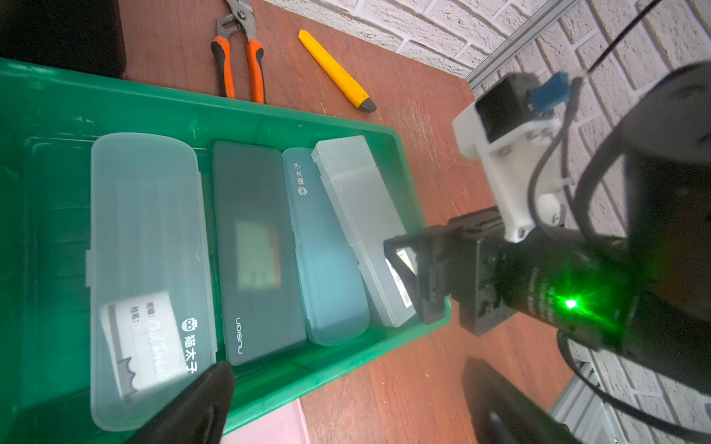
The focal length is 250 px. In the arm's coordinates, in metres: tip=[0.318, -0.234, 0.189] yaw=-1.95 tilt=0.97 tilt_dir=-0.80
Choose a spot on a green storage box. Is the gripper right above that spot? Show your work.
Green storage box: at (63, 107)
Going straight down, the gripper lands at: (261, 352)
Gap right in the picture ~ -0.165 m
Gap up in the picture ~ 0.158 m
Picture right, in the arm's axes = (cos(yaw), sin(yaw)) = (cos(-1.95), sin(-1.95)) = (-0.370, -0.929)
Picture up, in the arm's axes = (-sin(yaw), cos(yaw)) = (0.929, -0.370)
Move = gap right * picture right + gap up * picture up = -0.165 * (-0.370, -0.929) + 0.158 * (0.929, -0.370) = (0.208, 0.095) m
Goal = tip + move = (0.318, -0.234) + (0.208, 0.095) = (0.526, -0.139) m
Distance to move = sqrt(0.208**2 + 0.095**2) = 0.229 m
Lined up (within 0.02 m)? 0.229 >= 0.02, so no
